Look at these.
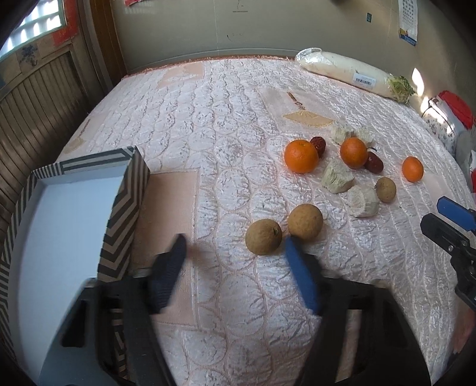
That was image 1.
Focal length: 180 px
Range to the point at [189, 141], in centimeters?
The distance between the camera and the point at [189, 141] comes out to 19.5 cm.
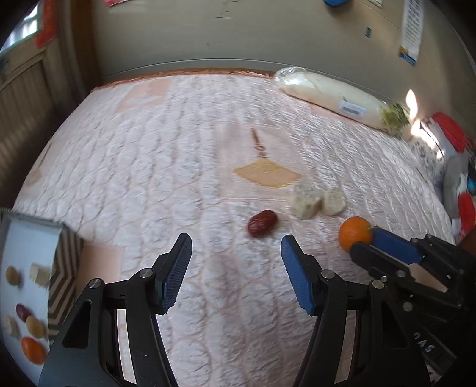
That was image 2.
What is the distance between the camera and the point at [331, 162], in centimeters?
From where the picture was taken, the point at [331, 162] is about 22.4 cm away.
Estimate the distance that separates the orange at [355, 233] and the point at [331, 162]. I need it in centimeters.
The 3D distance between the orange at [355, 233] and the point at [331, 162] comes to 12.8 cm.
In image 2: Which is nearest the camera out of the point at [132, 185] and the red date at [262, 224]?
For the point at [132, 185] versus the red date at [262, 224], closer to the camera is the red date at [262, 224].
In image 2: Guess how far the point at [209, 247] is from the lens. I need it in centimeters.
Looking through the camera, the point at [209, 247] is about 14.8 cm away.
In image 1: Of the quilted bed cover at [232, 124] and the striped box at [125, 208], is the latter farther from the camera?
No.
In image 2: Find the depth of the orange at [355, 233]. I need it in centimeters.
The orange at [355, 233] sits 12.6 cm from the camera.
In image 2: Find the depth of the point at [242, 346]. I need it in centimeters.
As far as I can tell, the point at [242, 346] is 10.3 cm from the camera.
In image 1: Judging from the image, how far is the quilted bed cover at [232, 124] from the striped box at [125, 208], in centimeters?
Measured in 3D, the distance from the quilted bed cover at [232, 124] to the striped box at [125, 208] is 15.3 cm.
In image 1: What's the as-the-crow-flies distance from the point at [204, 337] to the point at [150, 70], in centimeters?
A string stretched from the point at [204, 337] to the point at [150, 70] would measure 59.5 cm.
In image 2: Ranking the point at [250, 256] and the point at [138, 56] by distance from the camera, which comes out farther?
Measured from the camera, the farther of the point at [250, 256] and the point at [138, 56] is the point at [138, 56].
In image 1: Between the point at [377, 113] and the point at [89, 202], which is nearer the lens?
Looking at the point at [89, 202] and the point at [377, 113], what sits nearer the lens is the point at [89, 202].
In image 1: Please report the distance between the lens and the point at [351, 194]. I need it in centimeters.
Relative to the camera, the point at [351, 194] sits at a depth of 13.7 cm.
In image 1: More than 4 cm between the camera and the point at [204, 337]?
Yes.
